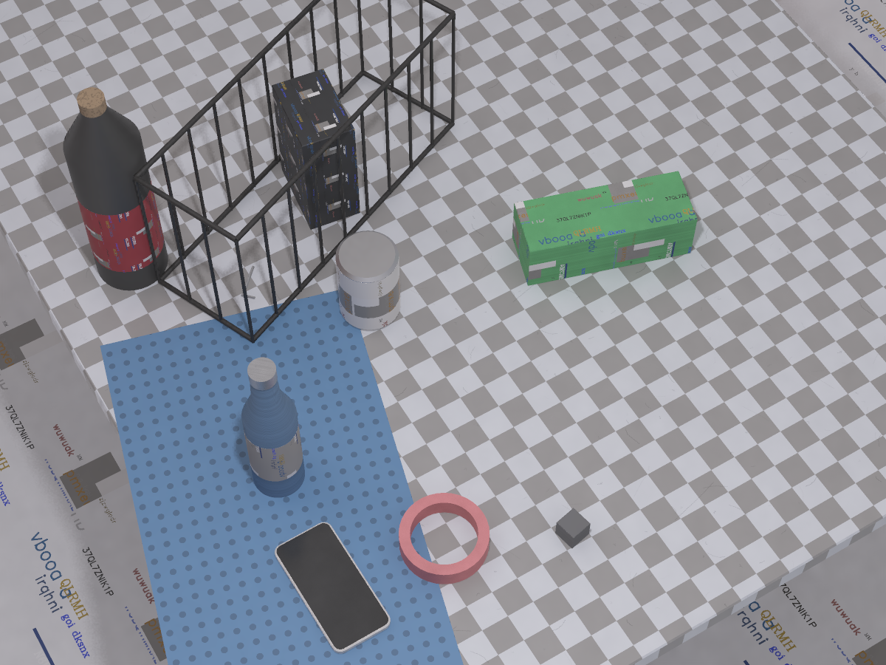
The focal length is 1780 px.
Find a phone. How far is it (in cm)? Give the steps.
Pixel: (332, 587)
Edges: (305, 603), (359, 570)
Size in pixels = √((359 − 305)² + (603 − 570)²) = 63 px
Physical size ≈ 7.0 cm
Distance = focal length × physical size ÷ size in pixels = 1780 × 7.0 ÷ 63 = 197.8 cm
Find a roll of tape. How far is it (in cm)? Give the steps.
Pixel: (444, 506)
Edges: (444, 493), (444, 584)
Size in pixels = 584 − 493 = 91 px
Physical size ≈ 10.5 cm
Distance = focal length × physical size ÷ size in pixels = 1780 × 10.5 ÷ 91 = 205.4 cm
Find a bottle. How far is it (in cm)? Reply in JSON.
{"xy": [113, 193], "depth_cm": 201.6}
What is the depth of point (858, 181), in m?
2.270
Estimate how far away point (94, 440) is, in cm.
284.2
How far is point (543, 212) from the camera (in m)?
2.153
